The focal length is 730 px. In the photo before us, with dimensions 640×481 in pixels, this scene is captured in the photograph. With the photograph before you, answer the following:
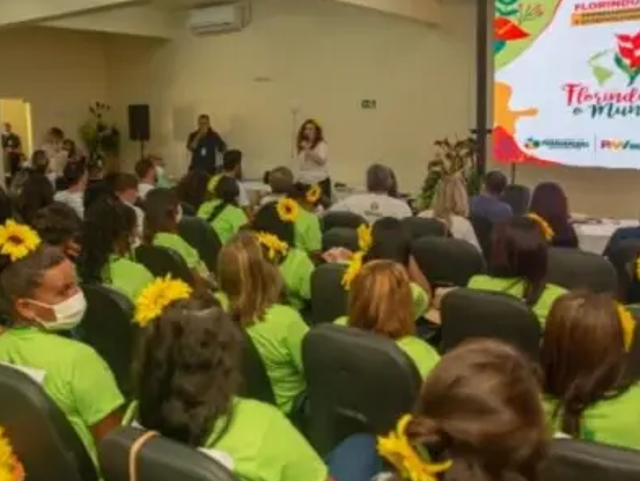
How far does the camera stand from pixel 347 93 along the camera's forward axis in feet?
31.8

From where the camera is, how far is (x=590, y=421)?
1.74m

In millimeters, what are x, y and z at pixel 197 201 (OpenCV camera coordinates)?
(-984, -314, 5889)

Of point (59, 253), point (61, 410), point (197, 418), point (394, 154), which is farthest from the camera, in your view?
point (394, 154)

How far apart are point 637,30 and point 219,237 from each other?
403cm

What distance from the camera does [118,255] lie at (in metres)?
3.49

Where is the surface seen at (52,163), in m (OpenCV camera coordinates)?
(-3.30, -0.94, 8.99)

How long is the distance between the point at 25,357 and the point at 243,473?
826 millimetres

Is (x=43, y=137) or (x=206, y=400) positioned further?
(x=43, y=137)

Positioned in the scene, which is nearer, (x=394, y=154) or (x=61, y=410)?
(x=61, y=410)

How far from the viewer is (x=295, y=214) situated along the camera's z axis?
4.48m

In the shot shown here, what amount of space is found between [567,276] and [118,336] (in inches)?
80.8

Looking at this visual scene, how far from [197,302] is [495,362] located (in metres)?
0.72

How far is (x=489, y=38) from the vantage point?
8088 mm

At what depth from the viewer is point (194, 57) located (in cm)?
1145

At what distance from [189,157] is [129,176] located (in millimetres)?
6403

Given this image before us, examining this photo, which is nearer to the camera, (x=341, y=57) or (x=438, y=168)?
(x=438, y=168)

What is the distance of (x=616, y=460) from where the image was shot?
4.43ft

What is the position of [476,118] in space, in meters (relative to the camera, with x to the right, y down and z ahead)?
(1.76, -1.38, 8.37)

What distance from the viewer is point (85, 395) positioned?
6.20 feet

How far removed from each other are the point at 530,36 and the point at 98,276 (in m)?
5.10

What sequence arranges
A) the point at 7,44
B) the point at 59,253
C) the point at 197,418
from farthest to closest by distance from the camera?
the point at 7,44
the point at 59,253
the point at 197,418

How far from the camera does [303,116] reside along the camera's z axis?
33.6ft
